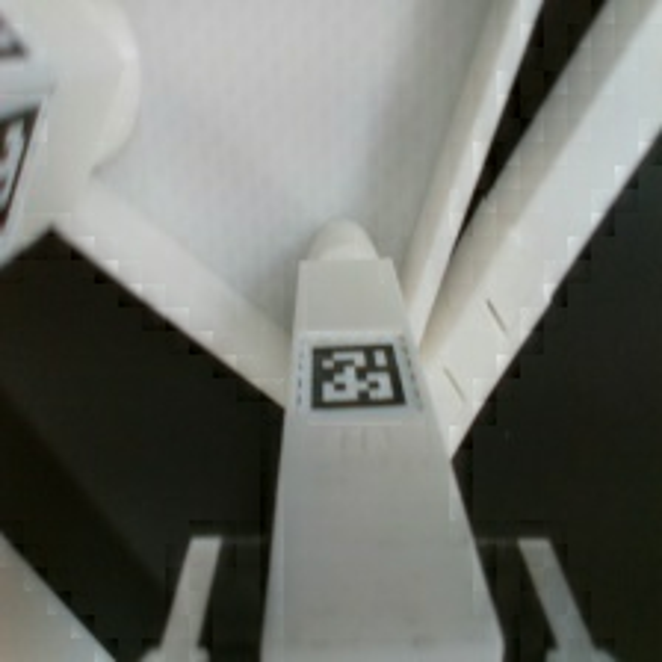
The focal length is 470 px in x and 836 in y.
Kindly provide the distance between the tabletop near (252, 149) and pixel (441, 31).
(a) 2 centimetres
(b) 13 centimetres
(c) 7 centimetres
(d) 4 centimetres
c
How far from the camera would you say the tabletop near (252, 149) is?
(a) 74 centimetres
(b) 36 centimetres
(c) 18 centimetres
c
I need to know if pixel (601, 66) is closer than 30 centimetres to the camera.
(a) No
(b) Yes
b
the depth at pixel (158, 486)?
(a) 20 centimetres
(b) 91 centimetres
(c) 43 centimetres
a
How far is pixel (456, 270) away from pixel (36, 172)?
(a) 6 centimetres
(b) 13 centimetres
b
